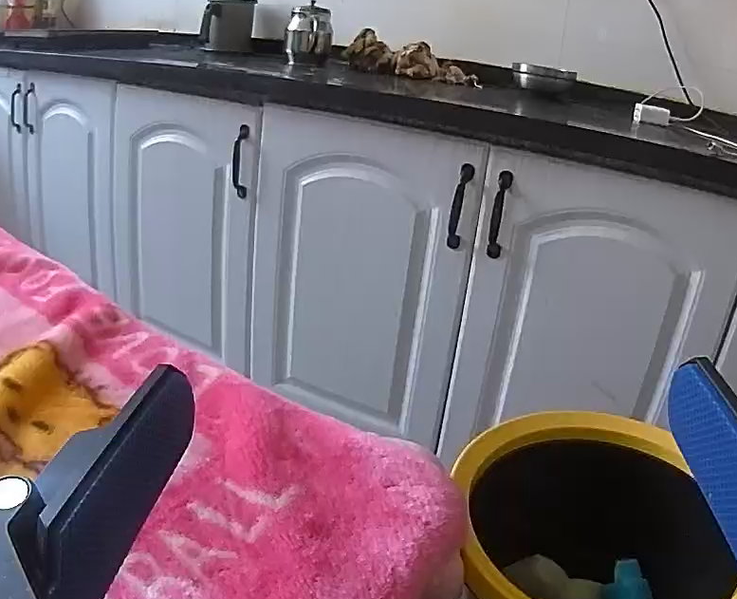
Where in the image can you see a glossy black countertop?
[519,105]

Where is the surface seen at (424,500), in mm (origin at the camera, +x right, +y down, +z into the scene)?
(32, 126, 349)

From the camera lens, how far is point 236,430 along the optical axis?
384 mm

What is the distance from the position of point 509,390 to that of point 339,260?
0.347 meters

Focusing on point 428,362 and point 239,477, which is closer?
point 239,477

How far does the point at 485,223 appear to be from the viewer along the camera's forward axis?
0.823 metres

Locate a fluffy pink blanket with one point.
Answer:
(197, 542)

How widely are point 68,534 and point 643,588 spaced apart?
575 mm

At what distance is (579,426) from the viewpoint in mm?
515

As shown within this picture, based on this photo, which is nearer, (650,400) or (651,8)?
(650,400)

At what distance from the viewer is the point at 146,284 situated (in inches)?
47.88

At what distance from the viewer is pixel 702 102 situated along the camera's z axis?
106.7 centimetres

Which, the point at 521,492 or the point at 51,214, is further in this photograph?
the point at 51,214

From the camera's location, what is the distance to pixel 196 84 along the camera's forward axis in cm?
96.1

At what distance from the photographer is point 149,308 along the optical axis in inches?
48.84

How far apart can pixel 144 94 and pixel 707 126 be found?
3.620 ft

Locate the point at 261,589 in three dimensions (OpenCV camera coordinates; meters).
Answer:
(-0.057, 0.151, 0.272)

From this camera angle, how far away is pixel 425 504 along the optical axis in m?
0.346

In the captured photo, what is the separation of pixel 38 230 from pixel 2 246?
0.919 m
